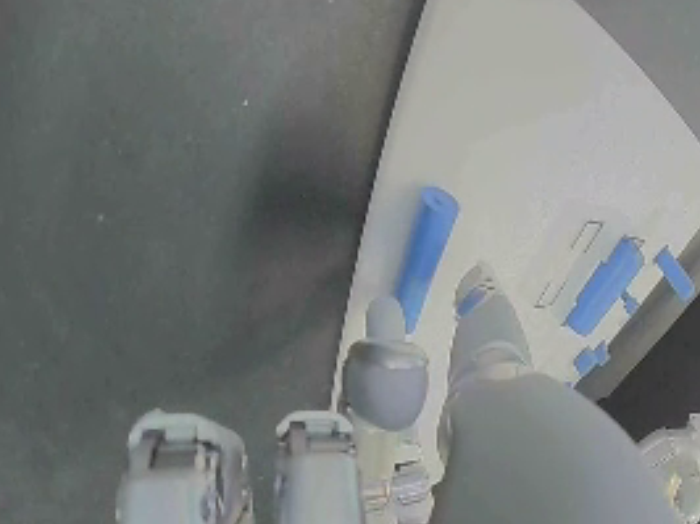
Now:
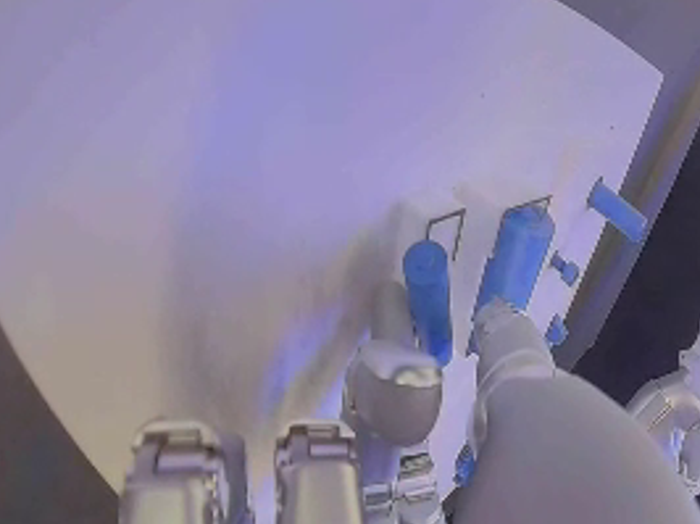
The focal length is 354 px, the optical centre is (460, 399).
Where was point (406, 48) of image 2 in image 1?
[615, 116]
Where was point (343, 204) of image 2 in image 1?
[557, 182]
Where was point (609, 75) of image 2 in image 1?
[696, 171]
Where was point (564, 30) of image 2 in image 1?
[682, 135]
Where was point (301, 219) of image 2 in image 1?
[539, 178]
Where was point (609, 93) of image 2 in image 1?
[692, 184]
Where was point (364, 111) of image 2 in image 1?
[587, 139]
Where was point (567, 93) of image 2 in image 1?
[670, 175]
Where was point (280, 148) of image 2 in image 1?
[553, 135]
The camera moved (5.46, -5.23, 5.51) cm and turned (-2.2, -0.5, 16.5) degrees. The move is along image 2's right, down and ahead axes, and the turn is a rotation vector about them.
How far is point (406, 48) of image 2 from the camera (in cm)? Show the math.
In image 1: (615, 116)
Lens distortion: too large to triangulate
Depth by eye ≈ 7.7 cm
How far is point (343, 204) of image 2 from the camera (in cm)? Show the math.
In image 1: (557, 182)
Lens distortion: too large to triangulate
Depth by eye ≈ 9.3 cm
